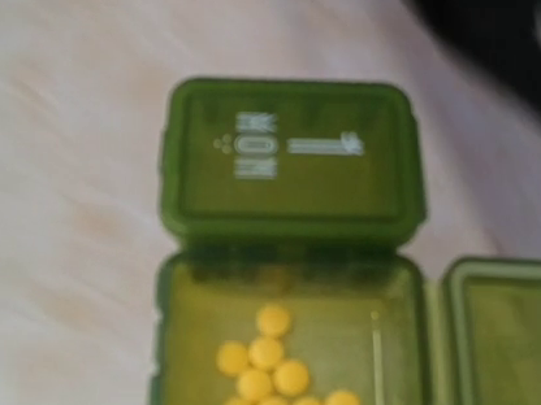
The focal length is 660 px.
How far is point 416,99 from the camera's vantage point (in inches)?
12.17

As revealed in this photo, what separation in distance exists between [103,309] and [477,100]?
0.666 ft

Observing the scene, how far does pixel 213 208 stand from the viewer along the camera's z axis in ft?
0.321

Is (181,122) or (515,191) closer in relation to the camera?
(181,122)

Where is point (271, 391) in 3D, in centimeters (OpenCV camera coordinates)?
(0.0, 2.7, 9.3)

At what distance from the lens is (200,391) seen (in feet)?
0.303

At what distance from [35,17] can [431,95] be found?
0.638 feet

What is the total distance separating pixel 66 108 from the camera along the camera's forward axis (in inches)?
10.79

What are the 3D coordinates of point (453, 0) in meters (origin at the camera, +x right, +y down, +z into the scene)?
(0.030, -0.033, 0.103)

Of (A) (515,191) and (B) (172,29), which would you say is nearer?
(A) (515,191)

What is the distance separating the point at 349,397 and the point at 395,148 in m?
0.038

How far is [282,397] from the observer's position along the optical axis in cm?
9.2

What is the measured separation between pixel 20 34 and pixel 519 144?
0.242 metres

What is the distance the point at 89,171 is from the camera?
258mm

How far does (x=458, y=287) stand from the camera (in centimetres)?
10.2

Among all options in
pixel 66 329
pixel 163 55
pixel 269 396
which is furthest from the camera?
pixel 163 55

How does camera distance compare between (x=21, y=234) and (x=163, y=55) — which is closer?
(x=21, y=234)

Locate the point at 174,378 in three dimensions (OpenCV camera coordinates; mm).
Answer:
(-14, 25, 93)

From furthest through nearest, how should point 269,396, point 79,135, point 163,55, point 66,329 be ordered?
point 163,55, point 79,135, point 66,329, point 269,396

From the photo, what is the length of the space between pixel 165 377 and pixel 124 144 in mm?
187

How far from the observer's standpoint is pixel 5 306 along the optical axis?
0.221 m

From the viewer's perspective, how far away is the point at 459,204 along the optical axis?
0.277 meters
